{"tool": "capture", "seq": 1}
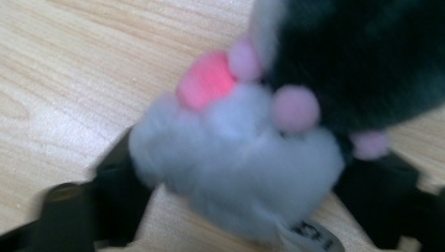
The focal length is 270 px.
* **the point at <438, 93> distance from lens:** 50 mm
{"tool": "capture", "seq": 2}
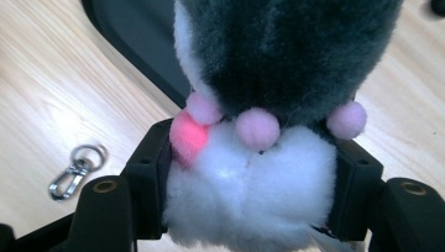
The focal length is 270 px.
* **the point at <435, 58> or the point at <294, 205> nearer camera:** the point at <294, 205>
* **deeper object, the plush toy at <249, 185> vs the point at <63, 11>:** the point at <63, 11>
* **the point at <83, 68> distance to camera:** 276 mm
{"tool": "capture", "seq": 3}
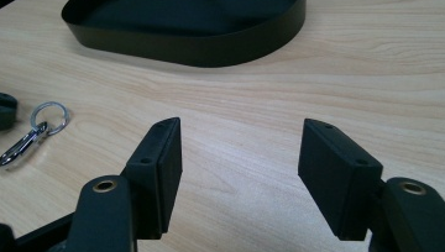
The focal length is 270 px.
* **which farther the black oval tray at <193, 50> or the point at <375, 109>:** the black oval tray at <193, 50>
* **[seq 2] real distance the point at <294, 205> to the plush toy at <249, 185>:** 15 mm
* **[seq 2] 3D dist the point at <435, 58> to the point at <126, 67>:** 324 mm
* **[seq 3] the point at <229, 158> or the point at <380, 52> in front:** the point at <229, 158>
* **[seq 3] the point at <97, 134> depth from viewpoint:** 211 mm
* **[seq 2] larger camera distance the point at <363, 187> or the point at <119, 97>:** the point at <119, 97>
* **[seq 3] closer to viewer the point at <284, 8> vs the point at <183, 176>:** the point at <183, 176>
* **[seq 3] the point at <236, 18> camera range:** 282 mm
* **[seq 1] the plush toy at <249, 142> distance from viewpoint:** 60 mm
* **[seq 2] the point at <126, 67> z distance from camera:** 276 mm
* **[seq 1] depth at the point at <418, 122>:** 105 mm
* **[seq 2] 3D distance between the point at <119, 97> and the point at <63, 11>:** 109 mm
